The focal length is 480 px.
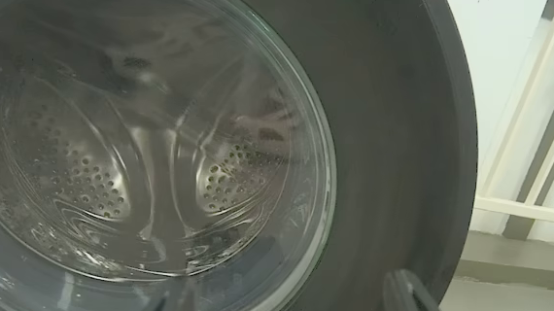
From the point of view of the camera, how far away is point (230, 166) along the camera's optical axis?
0.404 m

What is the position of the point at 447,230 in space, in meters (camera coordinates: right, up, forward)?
(0.123, -0.055, 0.328)

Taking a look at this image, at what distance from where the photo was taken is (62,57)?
1.172ft

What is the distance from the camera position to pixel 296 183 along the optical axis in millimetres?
391

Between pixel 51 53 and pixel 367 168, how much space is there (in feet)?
0.801

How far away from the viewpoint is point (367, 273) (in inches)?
14.82

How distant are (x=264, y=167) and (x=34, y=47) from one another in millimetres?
188

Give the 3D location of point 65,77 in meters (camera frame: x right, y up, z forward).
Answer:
(-0.156, 0.057, 0.367)

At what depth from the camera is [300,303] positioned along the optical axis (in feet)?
1.303

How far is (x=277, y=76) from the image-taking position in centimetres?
35.3

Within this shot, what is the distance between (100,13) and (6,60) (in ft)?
0.251

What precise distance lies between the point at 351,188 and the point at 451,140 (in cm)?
8.6

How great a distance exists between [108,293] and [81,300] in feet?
0.078

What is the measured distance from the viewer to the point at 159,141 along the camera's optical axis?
0.400 m

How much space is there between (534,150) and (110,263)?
5.052 ft

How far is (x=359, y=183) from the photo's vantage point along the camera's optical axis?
14.23 inches

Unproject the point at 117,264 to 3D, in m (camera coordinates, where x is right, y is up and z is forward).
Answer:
(-0.144, -0.101, 0.431)

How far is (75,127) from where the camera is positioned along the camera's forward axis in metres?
0.386
